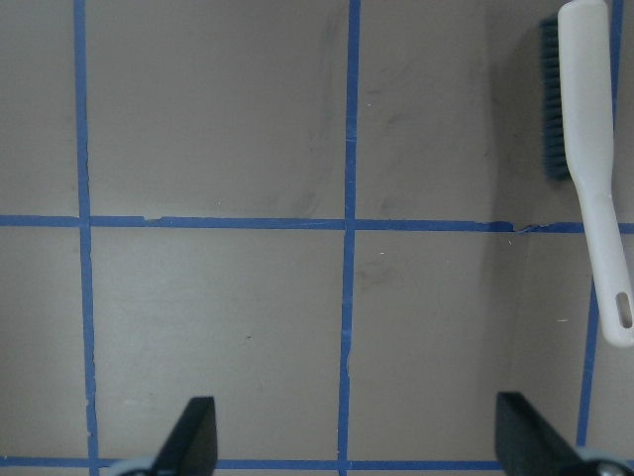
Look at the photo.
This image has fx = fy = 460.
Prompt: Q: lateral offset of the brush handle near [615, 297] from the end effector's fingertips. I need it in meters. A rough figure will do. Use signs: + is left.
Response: -0.22

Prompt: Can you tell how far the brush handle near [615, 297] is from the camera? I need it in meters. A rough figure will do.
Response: 0.35

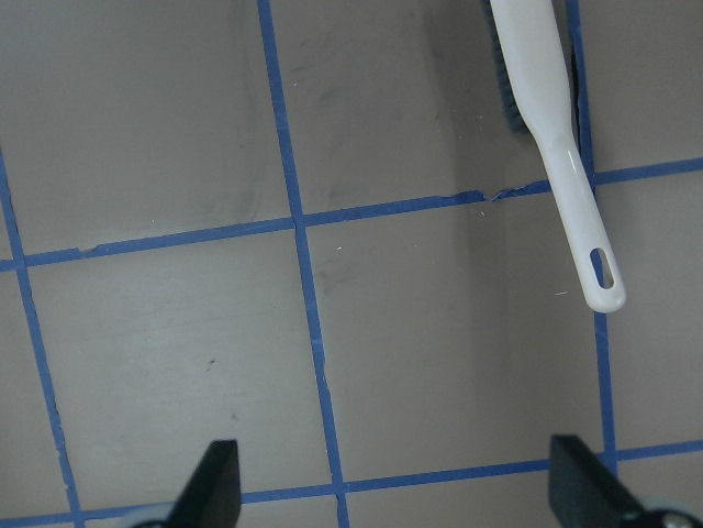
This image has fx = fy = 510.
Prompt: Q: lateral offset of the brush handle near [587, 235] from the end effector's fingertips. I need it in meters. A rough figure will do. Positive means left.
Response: -0.14

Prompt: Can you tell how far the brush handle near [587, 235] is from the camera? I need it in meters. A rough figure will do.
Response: 0.34

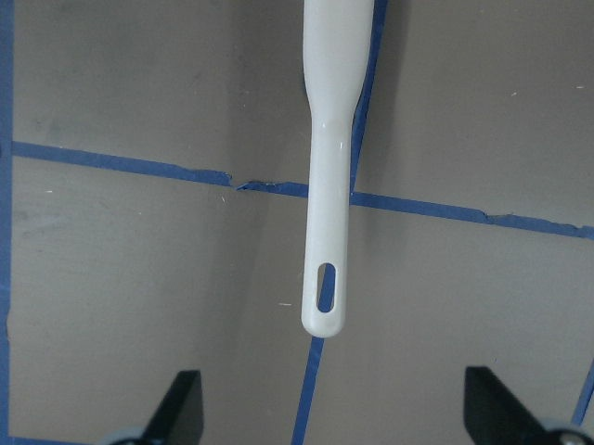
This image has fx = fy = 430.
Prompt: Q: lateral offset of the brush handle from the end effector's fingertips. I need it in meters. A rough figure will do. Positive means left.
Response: -0.01

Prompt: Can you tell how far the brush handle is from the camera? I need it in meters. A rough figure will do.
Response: 0.24

